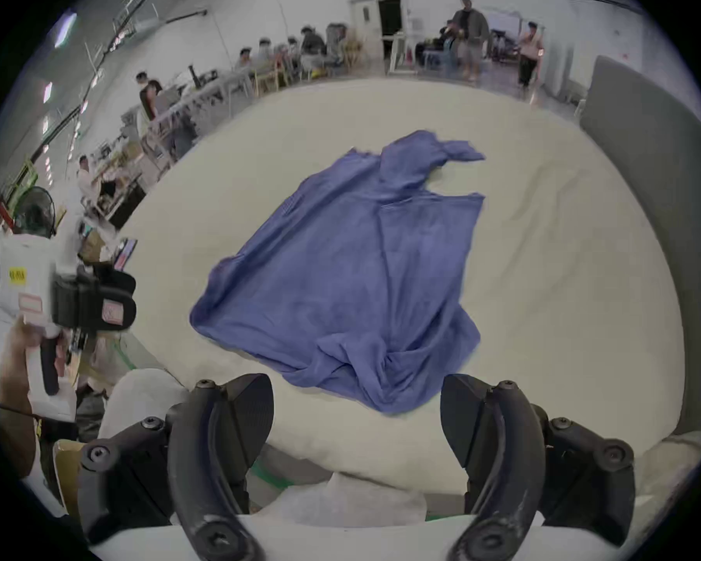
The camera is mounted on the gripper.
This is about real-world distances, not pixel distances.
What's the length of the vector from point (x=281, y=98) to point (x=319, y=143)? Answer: ~880 mm
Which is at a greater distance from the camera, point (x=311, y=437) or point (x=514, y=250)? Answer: point (x=514, y=250)
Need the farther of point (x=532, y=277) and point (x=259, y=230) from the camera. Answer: point (x=259, y=230)
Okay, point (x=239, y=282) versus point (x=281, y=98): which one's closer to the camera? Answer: point (x=239, y=282)
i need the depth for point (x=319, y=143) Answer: ~524 mm
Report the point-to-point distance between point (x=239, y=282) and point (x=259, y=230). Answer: ~109 mm
